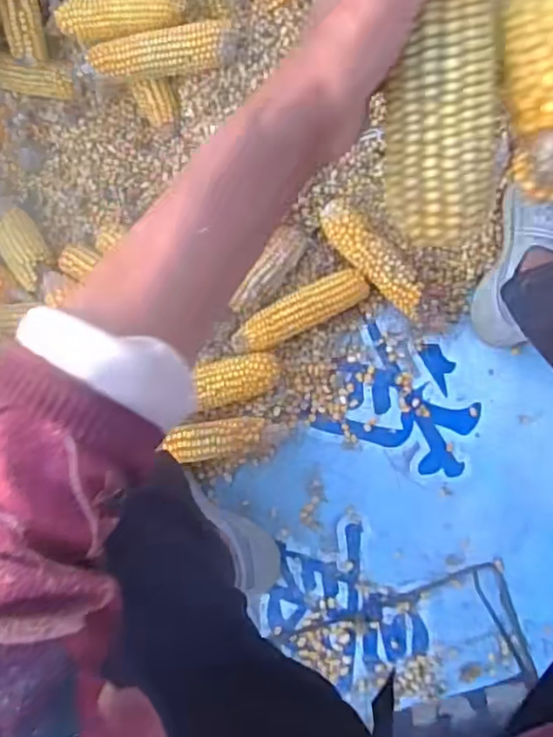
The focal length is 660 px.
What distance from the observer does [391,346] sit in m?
0.760

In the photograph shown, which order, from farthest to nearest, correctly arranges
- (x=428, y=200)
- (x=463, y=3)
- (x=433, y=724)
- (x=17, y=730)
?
1. (x=433, y=724)
2. (x=428, y=200)
3. (x=463, y=3)
4. (x=17, y=730)

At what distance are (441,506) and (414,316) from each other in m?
0.214

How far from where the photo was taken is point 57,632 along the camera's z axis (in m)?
0.216

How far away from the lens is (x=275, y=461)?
772 millimetres

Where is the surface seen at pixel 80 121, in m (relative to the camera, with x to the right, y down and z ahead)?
(-0.241, -0.308, 0.808)

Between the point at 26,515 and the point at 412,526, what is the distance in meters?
0.600

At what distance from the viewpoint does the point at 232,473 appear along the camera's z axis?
0.774 meters

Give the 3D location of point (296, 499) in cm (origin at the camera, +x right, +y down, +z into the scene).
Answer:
(2.5, 14.6, 77.1)

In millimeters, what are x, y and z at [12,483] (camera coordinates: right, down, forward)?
(-84, 36, 219)

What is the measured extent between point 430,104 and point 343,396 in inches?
19.82

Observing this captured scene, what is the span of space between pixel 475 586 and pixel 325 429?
0.234m

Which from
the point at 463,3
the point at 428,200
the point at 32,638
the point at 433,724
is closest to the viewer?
the point at 32,638

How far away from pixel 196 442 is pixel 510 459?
1.144 feet

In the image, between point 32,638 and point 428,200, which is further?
point 428,200

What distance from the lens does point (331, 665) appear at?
74.6cm

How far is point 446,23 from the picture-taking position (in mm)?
264

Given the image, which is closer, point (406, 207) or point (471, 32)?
point (471, 32)

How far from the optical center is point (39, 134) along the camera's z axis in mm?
818

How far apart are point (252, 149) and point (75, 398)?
11.3 cm

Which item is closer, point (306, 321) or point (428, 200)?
point (428, 200)

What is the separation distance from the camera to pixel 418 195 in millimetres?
302

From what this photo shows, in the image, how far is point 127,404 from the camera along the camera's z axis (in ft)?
0.784
